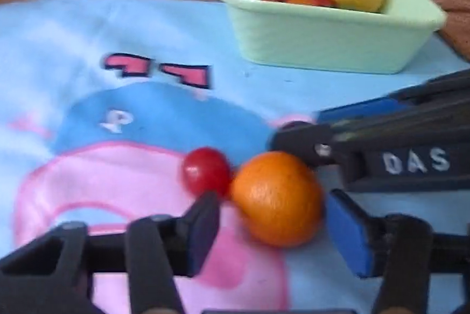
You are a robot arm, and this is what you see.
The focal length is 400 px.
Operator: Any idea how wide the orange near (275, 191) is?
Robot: Somewhere near 3.2 centimeters.
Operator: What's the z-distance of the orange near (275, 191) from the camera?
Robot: Roughly 14.4 centimeters from the viewpoint.
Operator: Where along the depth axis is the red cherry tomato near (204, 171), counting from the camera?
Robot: Close to 17.5 centimeters.
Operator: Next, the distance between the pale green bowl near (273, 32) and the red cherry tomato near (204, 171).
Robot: ~12.2 centimeters
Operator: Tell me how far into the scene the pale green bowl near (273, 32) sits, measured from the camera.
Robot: About 26.5 centimeters.
